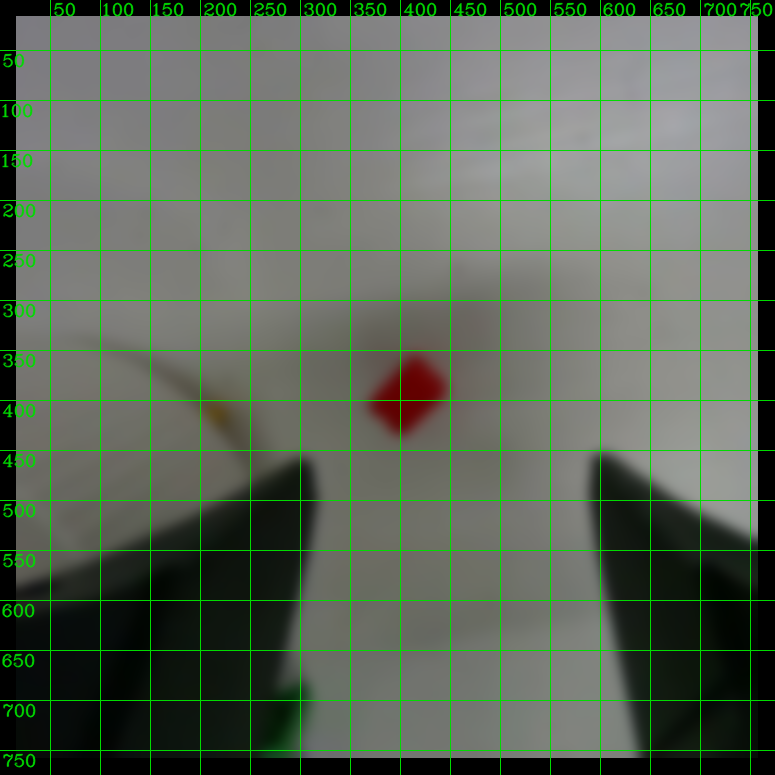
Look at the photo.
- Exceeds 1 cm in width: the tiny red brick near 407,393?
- Yes.
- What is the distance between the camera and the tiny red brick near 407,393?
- Around 19.5 cm.
